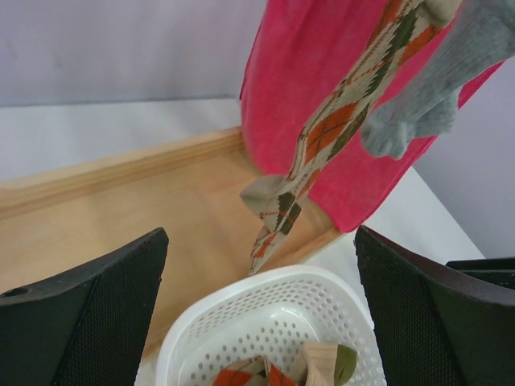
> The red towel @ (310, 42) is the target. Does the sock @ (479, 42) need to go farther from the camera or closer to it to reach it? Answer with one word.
farther
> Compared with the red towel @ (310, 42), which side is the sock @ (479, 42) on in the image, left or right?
right
